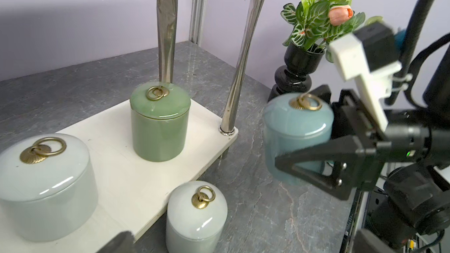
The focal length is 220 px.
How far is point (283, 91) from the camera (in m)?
0.604
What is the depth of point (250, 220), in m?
0.369
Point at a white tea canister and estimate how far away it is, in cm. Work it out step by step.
Position in the image: (41, 175)
Opposite edges: (18, 142), (78, 227)
Size in pixels = sqrt((78 - 18)^2 + (227 - 142)^2) = 104 px
Actual size: about 9.8 cm
Depth = focal length * actual size / size in pixels = 220 * 9.8 / 104 = 20.7 cm
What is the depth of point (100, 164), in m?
0.306
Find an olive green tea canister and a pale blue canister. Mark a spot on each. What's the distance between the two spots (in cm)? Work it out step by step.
Olive green tea canister: at (159, 101), depth: about 29.6 cm
Pale blue canister: at (298, 116), depth: about 21.5 cm
Difference across the image: about 16.3 cm
Depth difference = 29.6 - 21.5 = 8.1 cm
Distance = sqrt(difference across the image^2 + depth difference^2) = sqrt(16.3^2 + 8.1^2) = 18.2 cm
